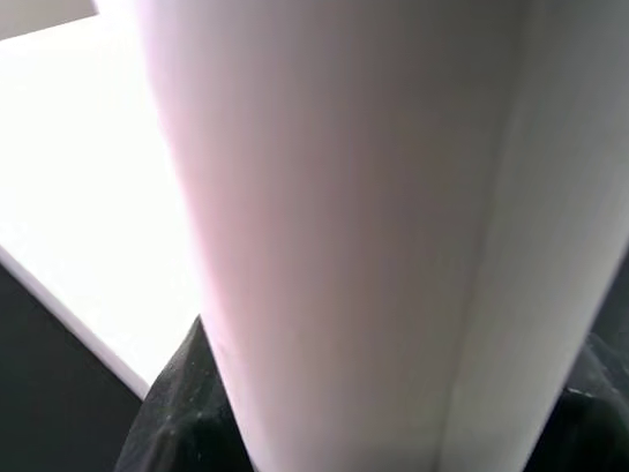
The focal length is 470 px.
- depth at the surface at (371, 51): 3.8 centimeters
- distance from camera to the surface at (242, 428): 6.1 centimeters
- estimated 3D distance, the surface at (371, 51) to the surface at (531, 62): 1.3 centimeters
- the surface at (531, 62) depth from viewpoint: 3.8 centimeters
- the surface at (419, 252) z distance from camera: 4.7 centimeters
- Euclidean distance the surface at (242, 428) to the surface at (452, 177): 4.2 centimeters
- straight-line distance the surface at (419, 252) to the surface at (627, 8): 2.6 centimeters
